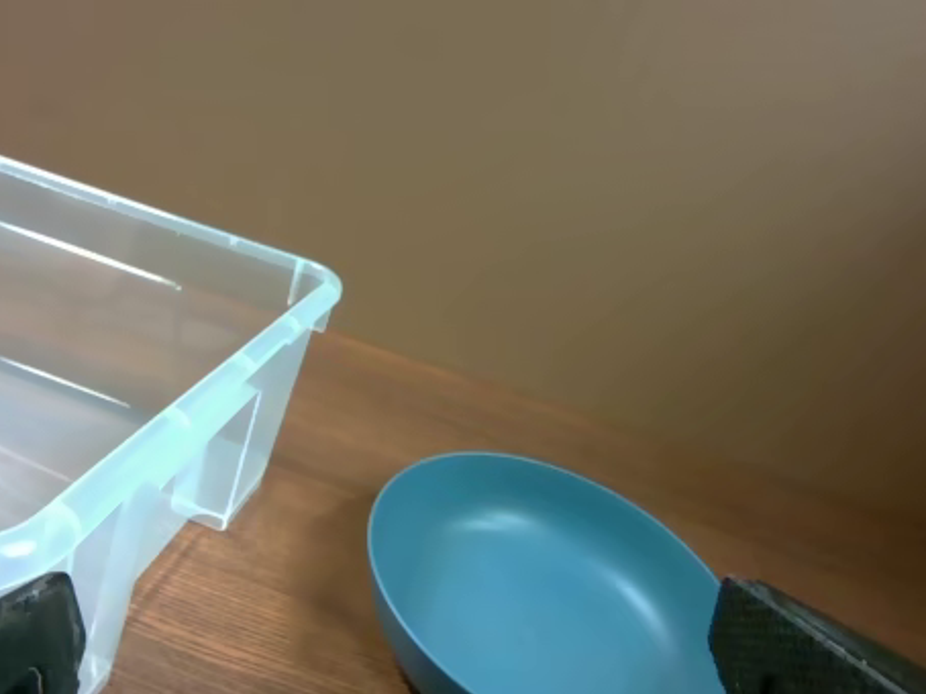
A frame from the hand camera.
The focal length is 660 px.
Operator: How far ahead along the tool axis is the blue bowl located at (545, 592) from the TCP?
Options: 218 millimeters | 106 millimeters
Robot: 218 millimeters
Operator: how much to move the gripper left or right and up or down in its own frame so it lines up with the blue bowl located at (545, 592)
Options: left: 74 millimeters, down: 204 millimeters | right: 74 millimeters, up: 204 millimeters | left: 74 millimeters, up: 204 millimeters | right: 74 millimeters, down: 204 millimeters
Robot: right: 74 millimeters, down: 204 millimeters
